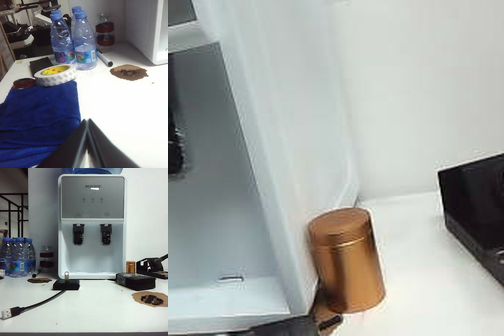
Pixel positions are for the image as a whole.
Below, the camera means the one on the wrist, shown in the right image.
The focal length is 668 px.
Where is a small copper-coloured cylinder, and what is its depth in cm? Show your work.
Position in the image: (347, 260)
Endpoints: (335, 209), (357, 312)
Size in the image = sqrt((357 - 335)**2 + (312 - 209)**2) = 105 px
Physical size ~ 7.5 cm
Distance from the camera = focal length * physical size / size in the image = 668 * 7.5 / 105 = 47.7 cm
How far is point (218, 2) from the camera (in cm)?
37.3
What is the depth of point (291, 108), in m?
0.466
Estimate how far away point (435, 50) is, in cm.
60.1
